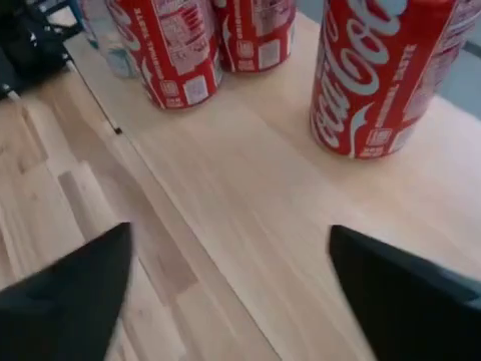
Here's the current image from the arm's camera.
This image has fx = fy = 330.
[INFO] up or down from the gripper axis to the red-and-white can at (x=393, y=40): up
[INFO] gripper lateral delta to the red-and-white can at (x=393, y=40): 6.6 cm right
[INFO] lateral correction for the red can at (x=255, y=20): right
